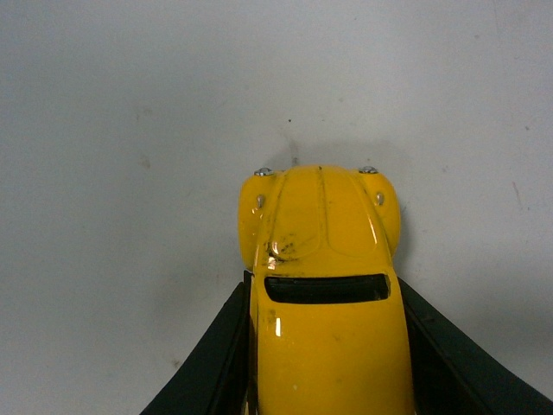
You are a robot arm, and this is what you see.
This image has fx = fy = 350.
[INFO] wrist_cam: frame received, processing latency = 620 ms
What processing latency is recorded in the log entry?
620 ms
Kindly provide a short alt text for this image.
A yellow toy car between black gripper fingers above a pale surface.
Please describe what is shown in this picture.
The picture shows a yellow toy car, viewed from above, between two dark gripper fingers over a plain greyish surface.
Distance of the yellow beetle toy at (323, 295) from the lens?
8.3 centimetres
